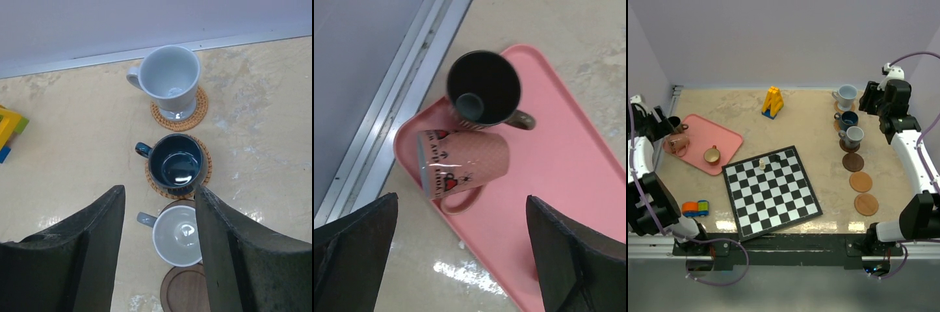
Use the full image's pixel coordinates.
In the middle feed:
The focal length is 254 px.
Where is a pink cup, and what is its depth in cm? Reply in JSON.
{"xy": [461, 162], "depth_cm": 23.6}
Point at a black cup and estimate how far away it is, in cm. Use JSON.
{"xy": [483, 88], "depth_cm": 27.6}
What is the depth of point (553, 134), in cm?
32.7
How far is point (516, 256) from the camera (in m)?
0.31
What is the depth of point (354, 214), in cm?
10.7
